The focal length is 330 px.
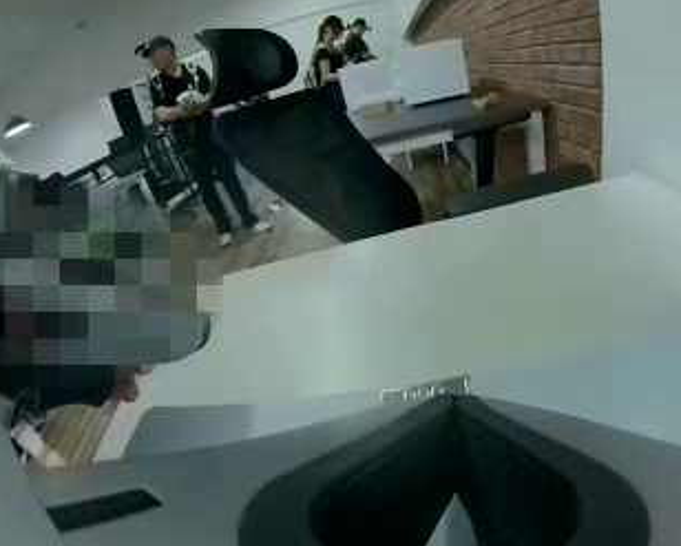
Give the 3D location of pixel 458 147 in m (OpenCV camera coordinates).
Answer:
(0.970, -1.094, 2.618)

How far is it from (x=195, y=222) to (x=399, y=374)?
4.122 meters

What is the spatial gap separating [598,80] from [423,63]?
0.845 meters

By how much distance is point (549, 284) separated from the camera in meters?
0.222

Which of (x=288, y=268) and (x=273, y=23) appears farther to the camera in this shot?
(x=273, y=23)

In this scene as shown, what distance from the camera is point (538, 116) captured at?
87.4cm

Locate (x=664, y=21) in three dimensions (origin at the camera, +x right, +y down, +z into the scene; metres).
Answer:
(0.312, -0.267, 0.174)

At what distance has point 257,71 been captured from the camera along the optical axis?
75.3 cm

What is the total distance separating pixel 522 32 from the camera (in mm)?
852

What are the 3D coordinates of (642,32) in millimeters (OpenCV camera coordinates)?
(321, -281, 213)

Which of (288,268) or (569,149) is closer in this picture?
(288,268)

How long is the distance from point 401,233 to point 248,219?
8.892ft

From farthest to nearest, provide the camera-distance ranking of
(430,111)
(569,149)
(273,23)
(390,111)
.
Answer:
1. (273,23)
2. (390,111)
3. (430,111)
4. (569,149)

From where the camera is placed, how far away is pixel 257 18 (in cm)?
441.6

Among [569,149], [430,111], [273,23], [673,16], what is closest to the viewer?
[673,16]

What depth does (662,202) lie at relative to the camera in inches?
9.14

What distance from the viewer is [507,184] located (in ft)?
1.497

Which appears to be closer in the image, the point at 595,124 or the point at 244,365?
the point at 244,365

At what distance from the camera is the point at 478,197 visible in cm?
46.3

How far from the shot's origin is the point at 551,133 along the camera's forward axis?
884mm

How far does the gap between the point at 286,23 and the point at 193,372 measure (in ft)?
18.175

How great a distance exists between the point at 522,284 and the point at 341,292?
165 millimetres

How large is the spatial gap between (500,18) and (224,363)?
1.455 meters
